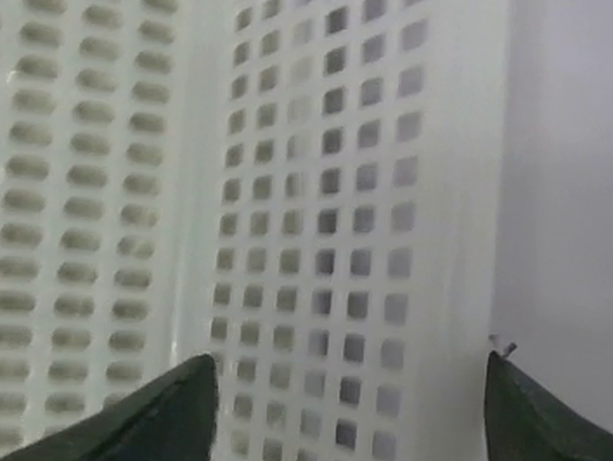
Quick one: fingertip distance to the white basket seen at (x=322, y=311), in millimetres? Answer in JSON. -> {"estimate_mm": 27}
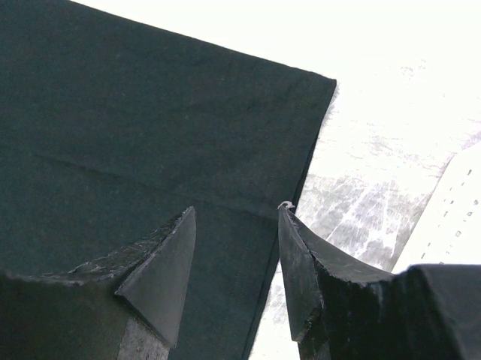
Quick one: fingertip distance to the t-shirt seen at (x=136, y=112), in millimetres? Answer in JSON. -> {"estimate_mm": 130}
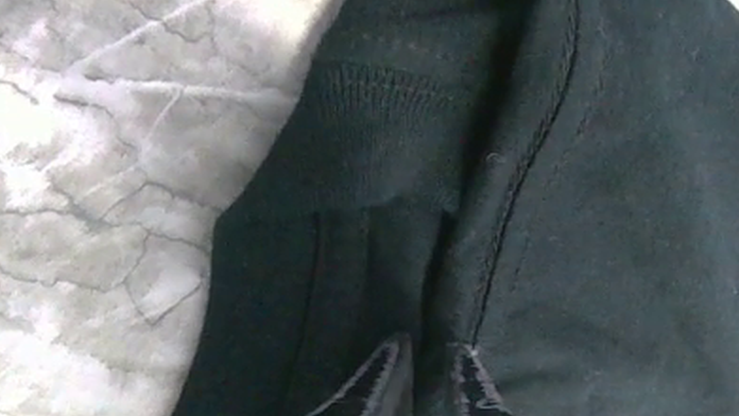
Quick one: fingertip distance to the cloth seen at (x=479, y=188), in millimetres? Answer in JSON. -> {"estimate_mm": 38}
